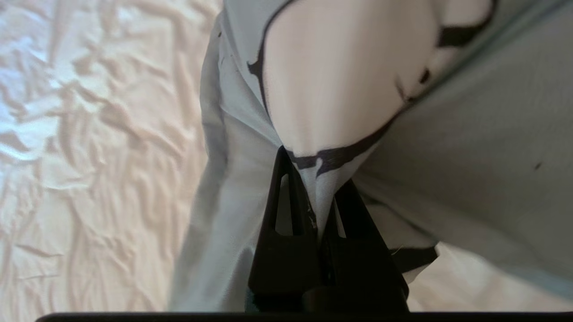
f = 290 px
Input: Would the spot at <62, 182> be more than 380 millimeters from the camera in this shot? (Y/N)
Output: Y
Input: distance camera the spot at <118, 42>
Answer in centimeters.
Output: 58.6 centimeters
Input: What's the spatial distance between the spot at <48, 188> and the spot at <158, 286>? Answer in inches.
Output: 15.8 inches
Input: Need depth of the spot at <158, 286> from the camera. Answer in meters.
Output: 0.412 meters
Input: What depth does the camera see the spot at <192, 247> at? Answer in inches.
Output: 14.7 inches
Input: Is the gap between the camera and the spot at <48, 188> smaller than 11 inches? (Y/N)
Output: N
